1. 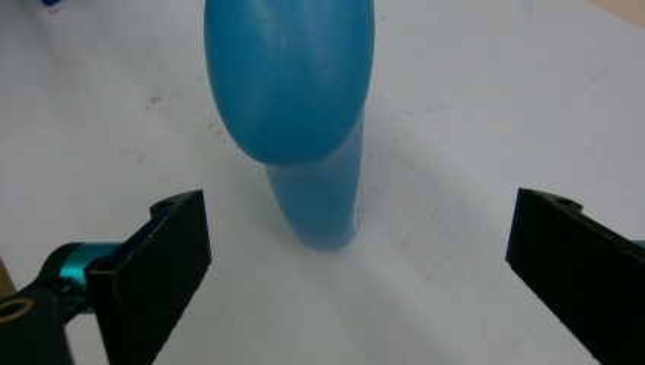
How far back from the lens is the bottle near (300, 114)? 9.1 centimeters
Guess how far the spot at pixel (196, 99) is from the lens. 29.0 centimeters
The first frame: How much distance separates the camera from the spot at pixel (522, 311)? 20.6 centimeters
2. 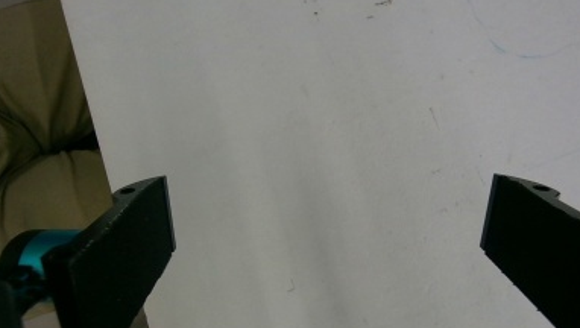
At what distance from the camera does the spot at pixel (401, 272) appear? 22.3 centimeters
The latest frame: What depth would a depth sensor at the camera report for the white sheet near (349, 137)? 24.0 centimeters
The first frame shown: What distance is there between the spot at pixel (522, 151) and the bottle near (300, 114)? 22.0 centimeters
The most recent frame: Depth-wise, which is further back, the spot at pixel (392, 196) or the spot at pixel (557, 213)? The spot at pixel (392, 196)
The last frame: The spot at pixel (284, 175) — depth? 23.7 centimeters
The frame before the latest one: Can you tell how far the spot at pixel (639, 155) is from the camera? 23.7 centimeters
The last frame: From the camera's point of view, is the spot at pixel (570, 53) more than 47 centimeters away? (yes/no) No
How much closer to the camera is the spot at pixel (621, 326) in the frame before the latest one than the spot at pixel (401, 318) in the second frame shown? 15.6 centimeters
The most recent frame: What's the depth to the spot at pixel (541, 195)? 7.9 centimeters
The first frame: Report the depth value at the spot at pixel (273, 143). 9.5 centimeters
